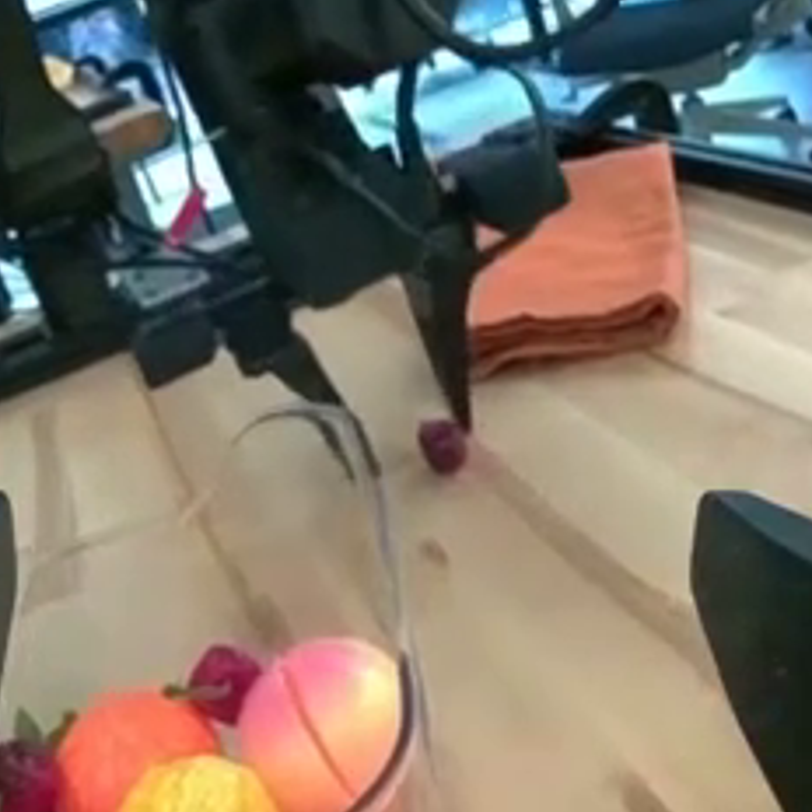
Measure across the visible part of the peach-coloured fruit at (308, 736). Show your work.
Physical size ~ 4.9 cm
Opposite edges: (262, 783), (391, 655)
Size in pixels = sqrt((391 - 262)**2 + (783 - 655)**2) = 182 px
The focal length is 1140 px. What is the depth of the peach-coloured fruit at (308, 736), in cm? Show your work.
Distance from the camera = focal length * physical size / size in pixels = 1140 * 4.9 / 182 = 30.7 cm
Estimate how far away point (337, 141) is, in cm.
42.7
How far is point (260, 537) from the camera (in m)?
0.48
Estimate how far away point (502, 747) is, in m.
0.33
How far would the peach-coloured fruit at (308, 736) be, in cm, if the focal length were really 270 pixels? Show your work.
Distance from the camera = focal length * physical size / size in pixels = 270 * 4.9 / 182 = 7.3 cm
